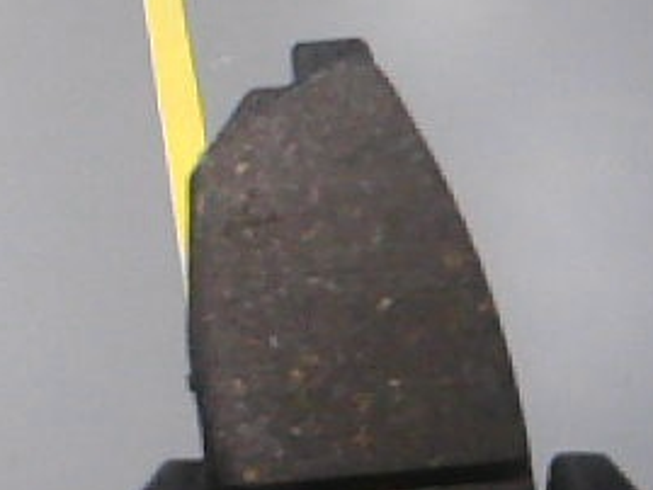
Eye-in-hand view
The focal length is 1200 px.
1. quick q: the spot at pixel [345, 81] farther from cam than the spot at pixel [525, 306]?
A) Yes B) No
B
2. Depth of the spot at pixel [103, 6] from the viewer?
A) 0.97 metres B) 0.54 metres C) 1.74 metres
C
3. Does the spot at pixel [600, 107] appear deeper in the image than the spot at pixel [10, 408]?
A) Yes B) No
A
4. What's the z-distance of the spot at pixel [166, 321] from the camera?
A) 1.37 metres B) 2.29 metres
A
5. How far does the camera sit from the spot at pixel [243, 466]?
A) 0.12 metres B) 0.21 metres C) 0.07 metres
A
